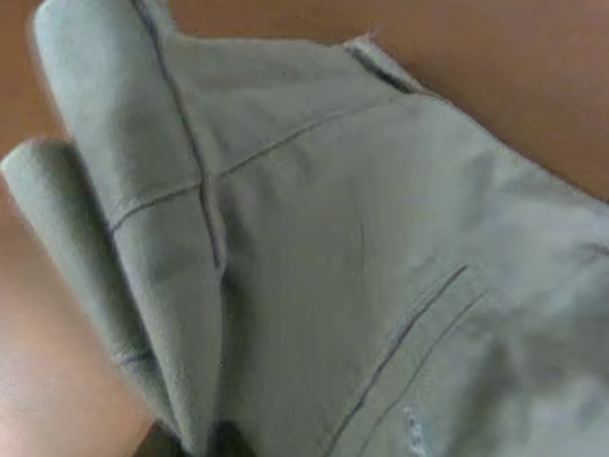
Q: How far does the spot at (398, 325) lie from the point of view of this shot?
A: 270 millimetres
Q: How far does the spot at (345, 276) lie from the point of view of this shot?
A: 277 millimetres
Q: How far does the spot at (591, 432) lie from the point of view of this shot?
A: 249 millimetres
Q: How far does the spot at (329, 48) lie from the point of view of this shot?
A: 315 millimetres
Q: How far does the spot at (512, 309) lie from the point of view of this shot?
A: 266 millimetres
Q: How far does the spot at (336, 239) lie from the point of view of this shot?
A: 280 millimetres
